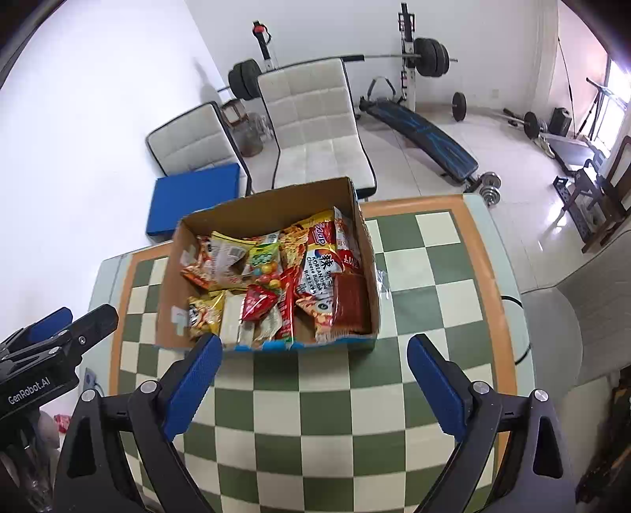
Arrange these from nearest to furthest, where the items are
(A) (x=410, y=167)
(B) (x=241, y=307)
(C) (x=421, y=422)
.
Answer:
(C) (x=421, y=422) < (B) (x=241, y=307) < (A) (x=410, y=167)

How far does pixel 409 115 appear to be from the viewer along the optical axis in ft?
5.005

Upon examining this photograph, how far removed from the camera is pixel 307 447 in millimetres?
318

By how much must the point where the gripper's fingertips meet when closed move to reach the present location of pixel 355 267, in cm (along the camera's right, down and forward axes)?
(6.9, -3.5, 27.4)

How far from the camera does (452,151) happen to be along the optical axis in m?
1.345

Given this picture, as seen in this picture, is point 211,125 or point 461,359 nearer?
point 461,359

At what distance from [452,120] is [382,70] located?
2.750 ft

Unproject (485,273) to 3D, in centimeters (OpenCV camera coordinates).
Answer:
(29.9, 1.2, 34.5)

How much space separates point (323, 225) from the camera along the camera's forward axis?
1.438 ft

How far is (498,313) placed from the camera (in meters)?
0.306

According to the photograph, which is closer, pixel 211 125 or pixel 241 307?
pixel 241 307

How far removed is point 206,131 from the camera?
995 millimetres

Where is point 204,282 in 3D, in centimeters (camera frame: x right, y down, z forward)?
(-22.8, 3.3, 46.7)

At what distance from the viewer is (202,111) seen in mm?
910

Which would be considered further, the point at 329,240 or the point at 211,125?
the point at 211,125

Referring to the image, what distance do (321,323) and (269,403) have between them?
0.175 meters

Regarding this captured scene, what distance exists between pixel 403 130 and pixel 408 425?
5.752 feet

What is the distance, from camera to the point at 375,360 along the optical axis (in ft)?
1.201

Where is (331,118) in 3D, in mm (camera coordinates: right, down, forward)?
(92, -782, 1098)

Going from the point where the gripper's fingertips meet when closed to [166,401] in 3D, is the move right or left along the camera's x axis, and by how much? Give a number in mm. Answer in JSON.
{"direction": "left", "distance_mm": 54}

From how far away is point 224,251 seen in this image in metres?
0.455

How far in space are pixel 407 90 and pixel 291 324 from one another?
2.082 meters

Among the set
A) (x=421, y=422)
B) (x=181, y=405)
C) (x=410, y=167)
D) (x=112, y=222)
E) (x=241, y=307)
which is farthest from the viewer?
(x=410, y=167)

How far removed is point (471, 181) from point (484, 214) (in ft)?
4.192

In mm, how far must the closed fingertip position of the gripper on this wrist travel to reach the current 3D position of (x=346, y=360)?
282

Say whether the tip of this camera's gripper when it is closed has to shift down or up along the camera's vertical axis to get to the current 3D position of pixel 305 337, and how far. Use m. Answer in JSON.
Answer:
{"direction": "down", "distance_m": 0.085}

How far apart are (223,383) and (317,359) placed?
0.190 metres
